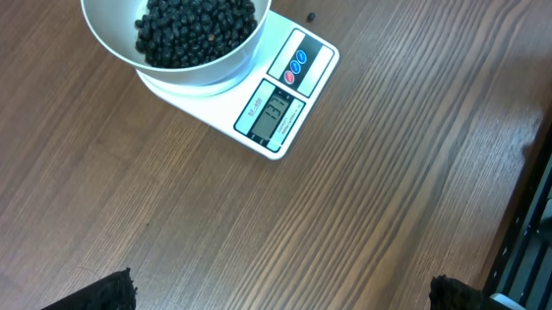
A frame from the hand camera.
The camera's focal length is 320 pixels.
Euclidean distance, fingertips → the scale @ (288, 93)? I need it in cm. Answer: 28.5
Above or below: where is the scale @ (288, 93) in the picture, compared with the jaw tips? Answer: above
